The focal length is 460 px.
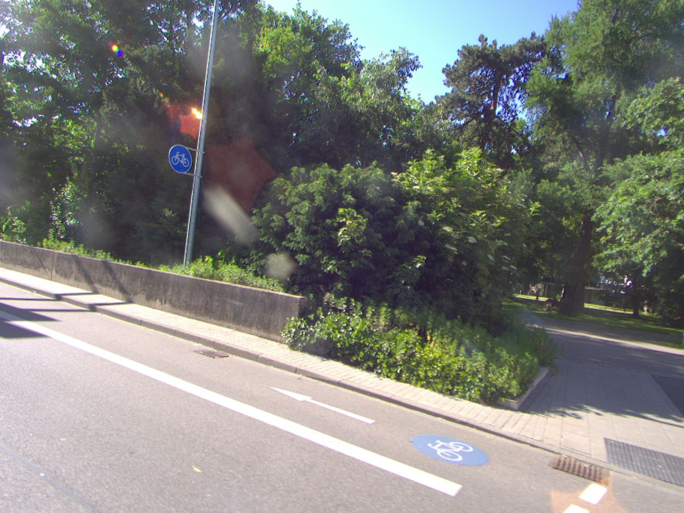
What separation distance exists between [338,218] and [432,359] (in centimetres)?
279

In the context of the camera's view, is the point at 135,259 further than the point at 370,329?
Yes

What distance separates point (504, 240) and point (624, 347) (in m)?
8.86

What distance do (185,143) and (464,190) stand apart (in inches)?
285

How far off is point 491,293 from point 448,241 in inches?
81.3

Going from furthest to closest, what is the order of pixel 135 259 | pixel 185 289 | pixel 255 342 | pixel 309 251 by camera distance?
pixel 135 259
pixel 185 289
pixel 309 251
pixel 255 342

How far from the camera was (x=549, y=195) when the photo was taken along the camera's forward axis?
28480mm

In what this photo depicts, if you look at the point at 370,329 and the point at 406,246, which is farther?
the point at 406,246

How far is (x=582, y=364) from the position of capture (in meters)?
10.5

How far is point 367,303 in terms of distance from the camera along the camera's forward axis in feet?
26.1

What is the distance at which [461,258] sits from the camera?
9398 mm

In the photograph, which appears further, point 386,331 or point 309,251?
point 309,251

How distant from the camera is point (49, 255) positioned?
1249 cm

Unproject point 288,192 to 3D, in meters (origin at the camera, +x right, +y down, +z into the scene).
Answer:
(-1.09, -1.26, 9.33)

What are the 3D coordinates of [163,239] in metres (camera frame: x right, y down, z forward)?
(-4.67, -0.44, 11.88)

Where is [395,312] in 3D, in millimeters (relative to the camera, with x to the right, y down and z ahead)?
(997, 1002, 8442)

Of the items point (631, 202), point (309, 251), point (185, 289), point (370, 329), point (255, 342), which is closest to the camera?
point (370, 329)

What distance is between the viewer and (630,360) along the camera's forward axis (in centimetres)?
1204

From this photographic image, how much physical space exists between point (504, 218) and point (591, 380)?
3.48 meters

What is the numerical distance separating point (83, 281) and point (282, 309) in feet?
21.3

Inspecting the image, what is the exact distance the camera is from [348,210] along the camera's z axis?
8.29 m

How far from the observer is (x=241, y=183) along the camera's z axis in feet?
41.5

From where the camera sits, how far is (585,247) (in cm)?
3091
